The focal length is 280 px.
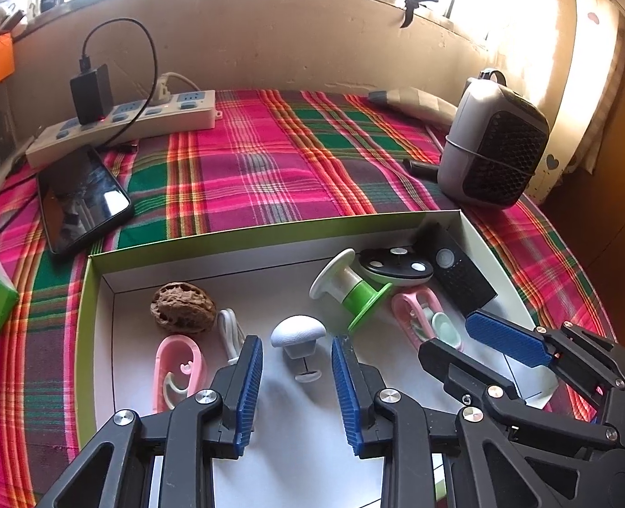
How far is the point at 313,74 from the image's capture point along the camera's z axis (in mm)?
414

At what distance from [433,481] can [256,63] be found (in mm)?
501

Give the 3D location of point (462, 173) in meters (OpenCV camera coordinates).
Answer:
(0.142, -0.078, 0.229)

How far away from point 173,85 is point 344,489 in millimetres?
463

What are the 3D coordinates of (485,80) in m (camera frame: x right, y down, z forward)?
(0.156, -0.156, 0.176)

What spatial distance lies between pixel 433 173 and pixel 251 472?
1.001ft

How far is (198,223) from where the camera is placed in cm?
17.7

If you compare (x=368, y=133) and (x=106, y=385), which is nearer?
(x=106, y=385)

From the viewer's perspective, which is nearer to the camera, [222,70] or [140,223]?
[140,223]

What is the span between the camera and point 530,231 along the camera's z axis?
27.6 centimetres

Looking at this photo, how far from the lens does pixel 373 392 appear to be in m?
0.08

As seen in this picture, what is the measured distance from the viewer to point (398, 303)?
0.15 meters

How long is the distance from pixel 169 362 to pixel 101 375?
0.04 metres

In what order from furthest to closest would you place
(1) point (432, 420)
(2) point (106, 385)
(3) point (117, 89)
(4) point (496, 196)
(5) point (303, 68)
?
(5) point (303, 68)
(3) point (117, 89)
(4) point (496, 196)
(2) point (106, 385)
(1) point (432, 420)

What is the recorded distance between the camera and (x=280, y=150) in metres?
0.26

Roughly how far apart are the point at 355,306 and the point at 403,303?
3.9cm

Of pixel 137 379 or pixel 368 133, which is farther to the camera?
pixel 368 133

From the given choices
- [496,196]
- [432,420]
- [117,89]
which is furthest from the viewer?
[117,89]

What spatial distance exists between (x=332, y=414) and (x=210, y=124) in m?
0.29

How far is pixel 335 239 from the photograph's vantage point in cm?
16.4

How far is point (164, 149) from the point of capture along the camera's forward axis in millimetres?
233

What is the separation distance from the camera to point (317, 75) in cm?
41.7

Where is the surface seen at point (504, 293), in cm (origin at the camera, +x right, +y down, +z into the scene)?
(13.0, 2.4, 15.4)
